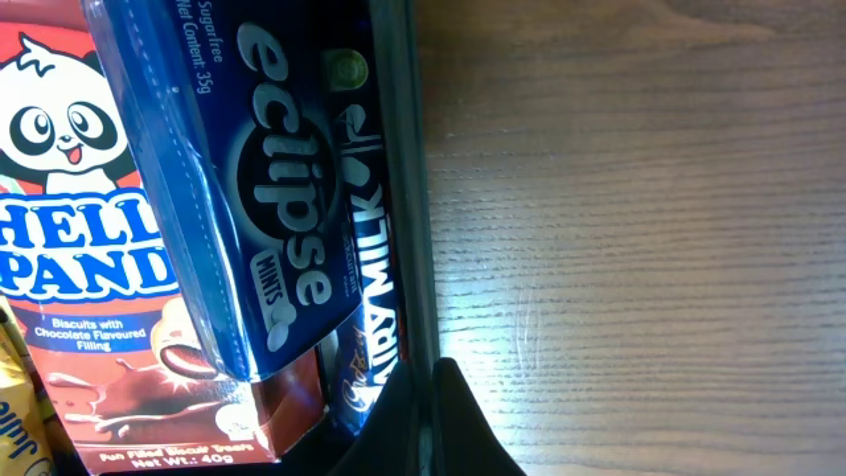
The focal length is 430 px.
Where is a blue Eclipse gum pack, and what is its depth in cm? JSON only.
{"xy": [209, 60], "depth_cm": 7.3}
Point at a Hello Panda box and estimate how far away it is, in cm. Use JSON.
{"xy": [156, 414], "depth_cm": 11.8}
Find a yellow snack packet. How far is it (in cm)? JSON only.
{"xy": [24, 454], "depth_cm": 12.3}
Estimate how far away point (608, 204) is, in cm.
14.6
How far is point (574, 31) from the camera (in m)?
0.127
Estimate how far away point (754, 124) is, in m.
0.136
